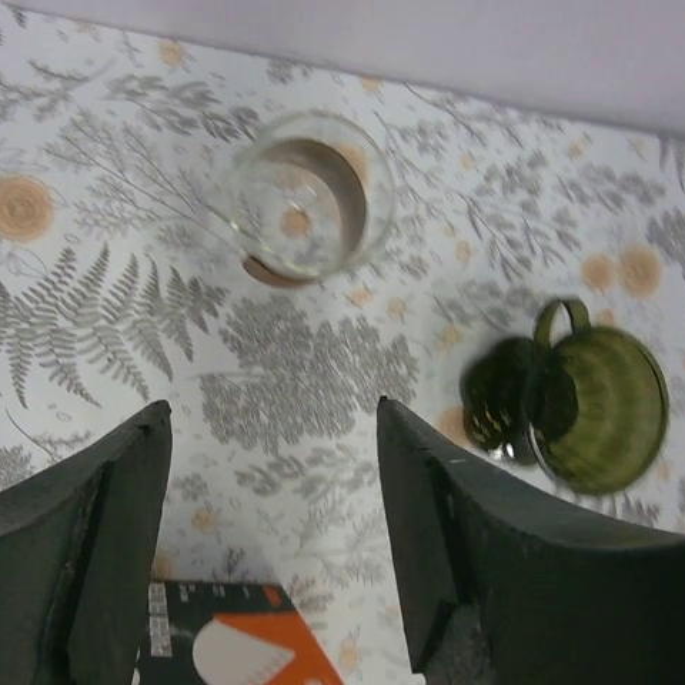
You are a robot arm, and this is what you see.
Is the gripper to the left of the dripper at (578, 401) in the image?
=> Yes
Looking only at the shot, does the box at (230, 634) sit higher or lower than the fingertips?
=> Lower
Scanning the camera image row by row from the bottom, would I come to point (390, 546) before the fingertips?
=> Yes
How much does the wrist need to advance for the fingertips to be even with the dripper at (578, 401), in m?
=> Approximately 0.142 m
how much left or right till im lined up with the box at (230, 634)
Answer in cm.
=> 2.4 cm to the left
